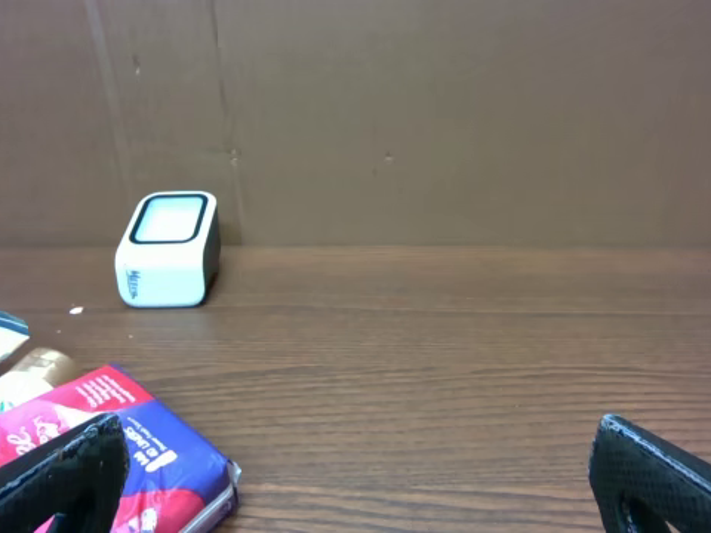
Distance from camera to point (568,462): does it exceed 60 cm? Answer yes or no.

No.

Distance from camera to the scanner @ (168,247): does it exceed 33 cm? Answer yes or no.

Yes.

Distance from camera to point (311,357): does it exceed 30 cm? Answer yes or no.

Yes.

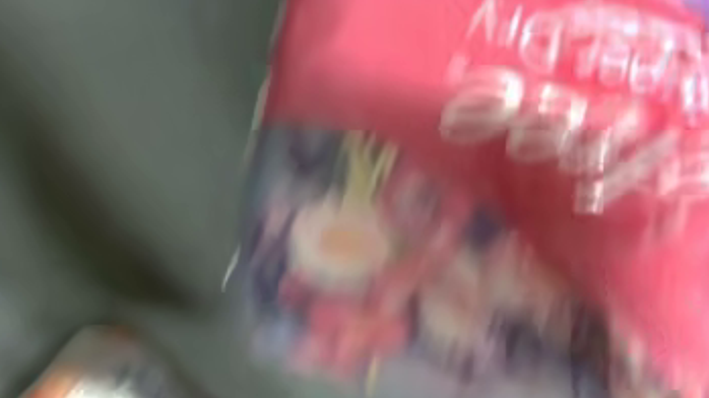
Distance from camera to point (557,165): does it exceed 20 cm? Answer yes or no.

No.

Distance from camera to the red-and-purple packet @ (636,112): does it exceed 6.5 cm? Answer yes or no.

Yes.

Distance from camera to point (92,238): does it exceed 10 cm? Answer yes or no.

Yes.

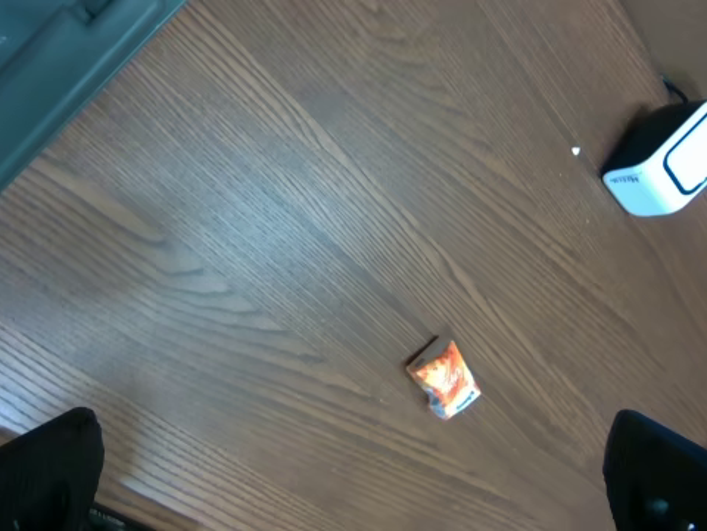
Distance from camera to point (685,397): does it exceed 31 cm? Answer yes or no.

Yes.

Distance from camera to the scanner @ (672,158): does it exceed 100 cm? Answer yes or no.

No.

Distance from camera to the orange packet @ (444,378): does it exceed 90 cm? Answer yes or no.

No.

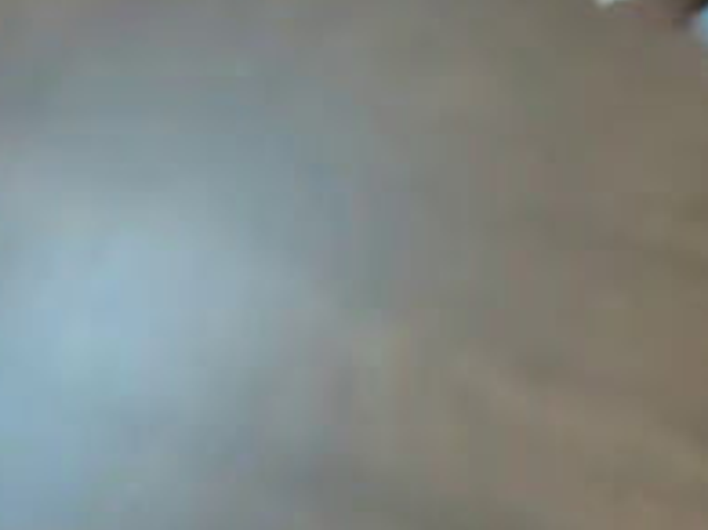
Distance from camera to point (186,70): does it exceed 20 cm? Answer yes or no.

Yes.

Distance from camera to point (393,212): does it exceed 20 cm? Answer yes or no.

Yes.

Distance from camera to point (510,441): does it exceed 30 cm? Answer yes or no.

Yes.

